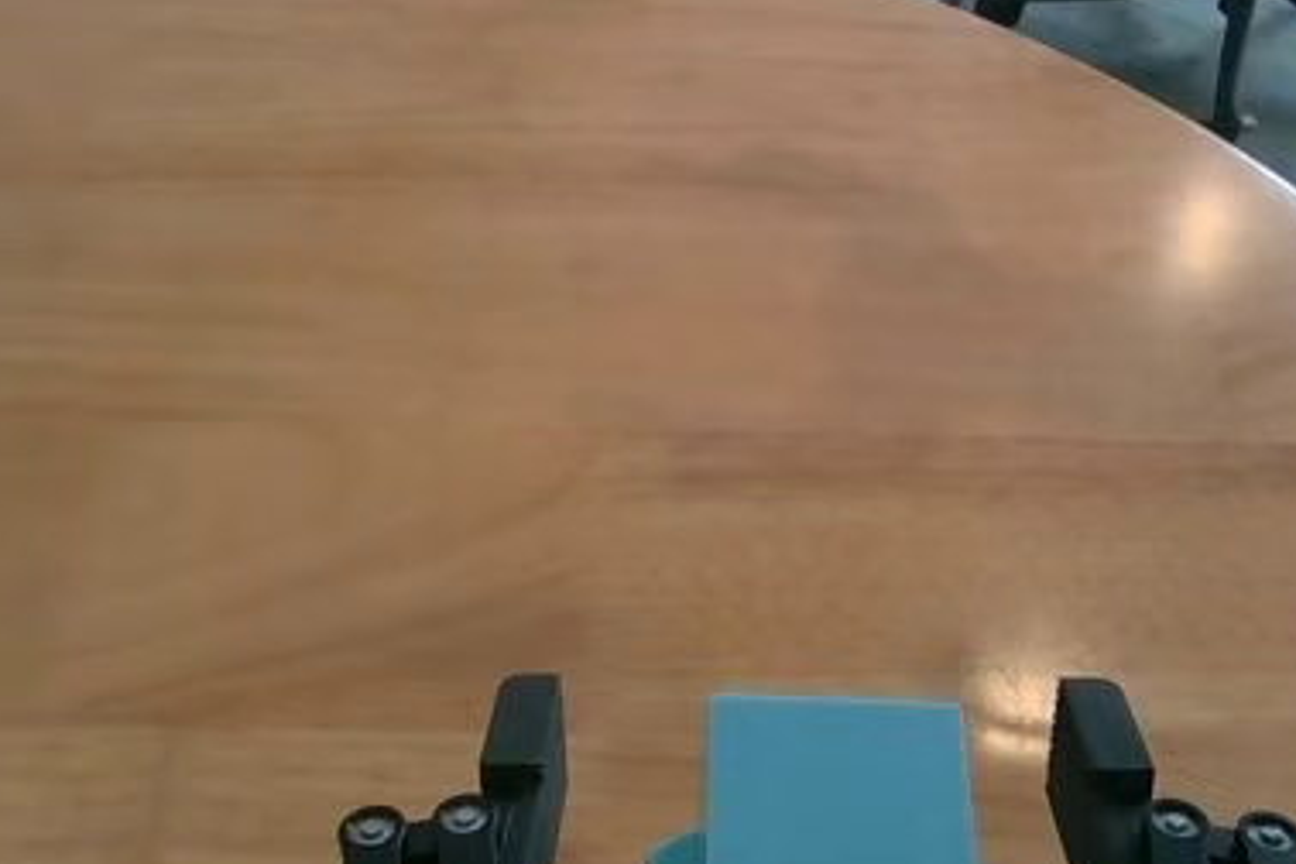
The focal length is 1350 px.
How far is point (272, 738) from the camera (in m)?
0.248
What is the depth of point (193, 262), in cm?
33.3
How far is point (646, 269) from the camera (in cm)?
34.2
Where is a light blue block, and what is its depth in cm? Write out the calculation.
Location: (845, 814)
Edges: (708, 836), (975, 836)
Apparent size = 975 - 708 = 267 px
Real size ≈ 2.9 cm
Distance = focal length * real size / apparent size = 1350 * 2.9 / 267 = 14.7 cm
